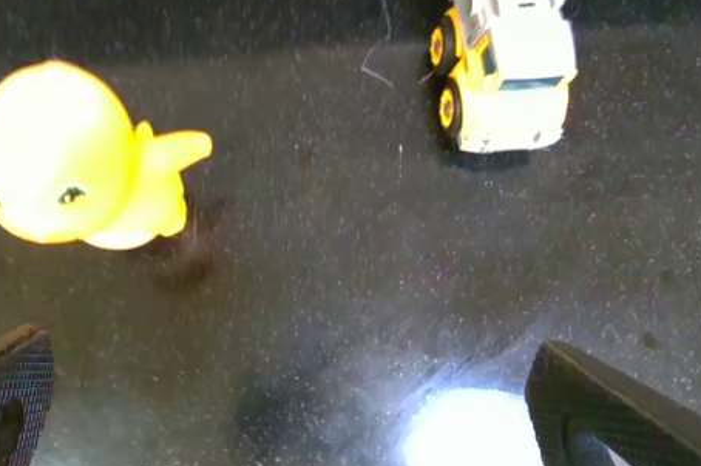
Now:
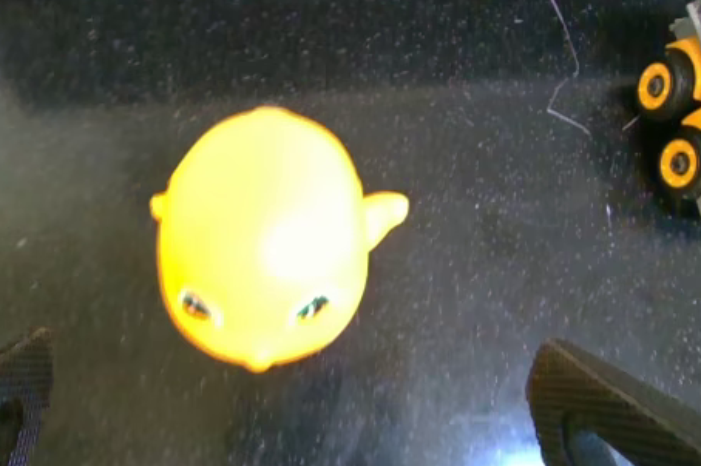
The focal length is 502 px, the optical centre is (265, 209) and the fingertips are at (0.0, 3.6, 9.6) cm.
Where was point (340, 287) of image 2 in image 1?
[92, 182]
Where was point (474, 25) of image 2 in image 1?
out of view
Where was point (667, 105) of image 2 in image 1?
[442, 61]
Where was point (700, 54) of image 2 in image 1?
[457, 20]
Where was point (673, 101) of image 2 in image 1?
[445, 58]
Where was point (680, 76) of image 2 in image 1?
[447, 37]
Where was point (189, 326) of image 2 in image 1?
out of view
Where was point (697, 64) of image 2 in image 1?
[456, 27]
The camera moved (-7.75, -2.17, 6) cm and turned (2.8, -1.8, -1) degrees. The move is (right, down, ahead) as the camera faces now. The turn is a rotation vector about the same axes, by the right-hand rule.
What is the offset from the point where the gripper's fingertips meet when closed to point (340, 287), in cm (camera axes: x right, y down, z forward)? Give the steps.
Match in image 1: (92, 182)
Lens distortion: small
With the camera's turn undone = (92, 182) rotated by (-2.8, 1.8, 1) degrees = (110, 204)
Shift in x = 110 - 340 = -230 px
Pixels from centre = 110 - 265 = -155 px
Depth = (focal length · move right - pixels from centre · move ahead) / shift = (502 · (-7.75) - (-155) · 6) / (-230) = (-3890.5 - (-930)) / (-230) = -2960.5 / (-230) = 12.9 cm
Right of the camera = (x - centre x) · depth / focal length = (340 - 265) · 12.9 / 502 = 1.9 cm
Down from the camera = (y - centre y) · depth / focal length = (287 - 209) · 12.9 / 502 = 2.0 cm
From the fingertips = (right, down, depth) - fingertips = (1.9, 2.0, 12.9) - (0.0, 3.6, 9.6) = (1.9, -1.6, 3.3) cm
Between the fingers? no
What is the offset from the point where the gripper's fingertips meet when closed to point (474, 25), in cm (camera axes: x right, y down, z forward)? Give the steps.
Match in image 1: out of view, so can't triangulate
Depth by eye ≈ 28.9 cm
Right of the camera ≈ 12.2 cm
Down from the camera ≈ -10.7 cm
From the fingertips = (right, down, depth) - fingertips = (12.2, -10.7, 28.9) - (0.0, 3.6, 9.6) = (12.2, -14.3, 19.3) cm
Between the fingers? no
